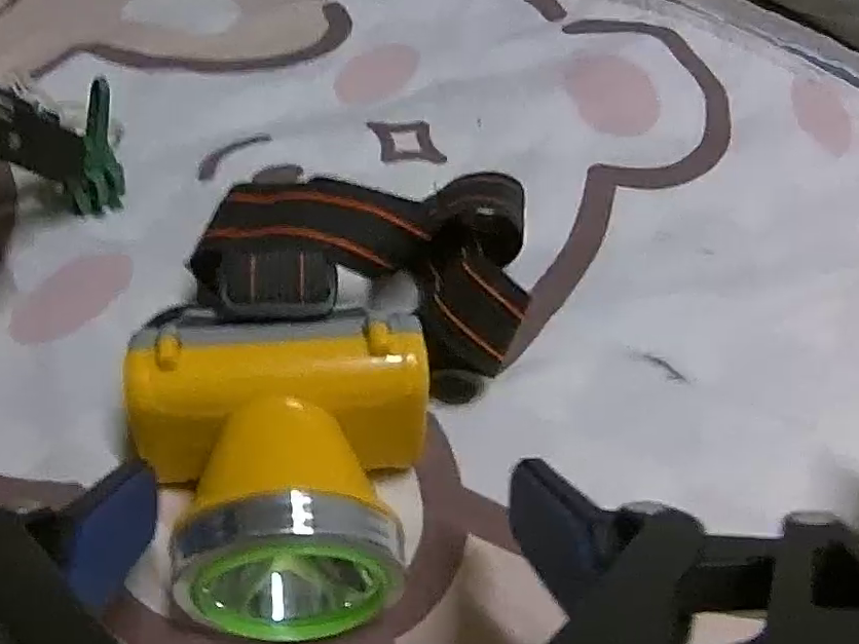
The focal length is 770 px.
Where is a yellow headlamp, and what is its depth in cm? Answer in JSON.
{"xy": [281, 420], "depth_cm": 17.1}
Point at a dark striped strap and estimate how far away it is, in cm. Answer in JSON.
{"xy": [269, 253], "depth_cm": 19.5}
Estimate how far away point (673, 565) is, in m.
0.077
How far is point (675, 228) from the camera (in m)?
0.267
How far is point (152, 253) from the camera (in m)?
0.262
